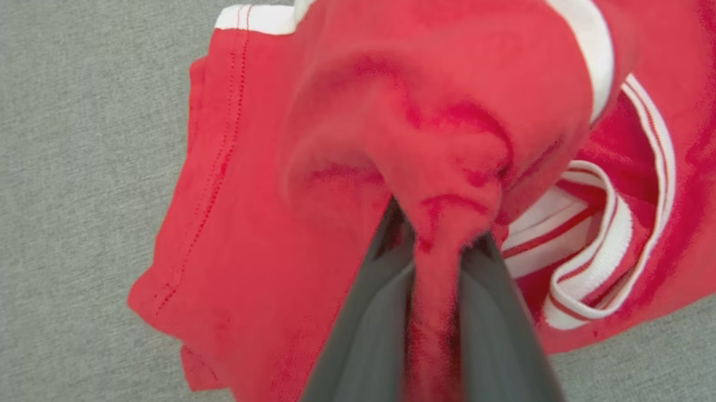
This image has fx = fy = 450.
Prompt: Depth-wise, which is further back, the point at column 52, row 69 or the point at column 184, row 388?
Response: point at column 52, row 69

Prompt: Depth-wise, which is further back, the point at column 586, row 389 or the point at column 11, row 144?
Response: point at column 11, row 144

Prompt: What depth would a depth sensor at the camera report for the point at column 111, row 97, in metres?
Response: 0.241

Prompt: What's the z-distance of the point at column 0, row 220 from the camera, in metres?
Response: 0.241

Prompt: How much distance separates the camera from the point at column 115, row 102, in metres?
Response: 0.240

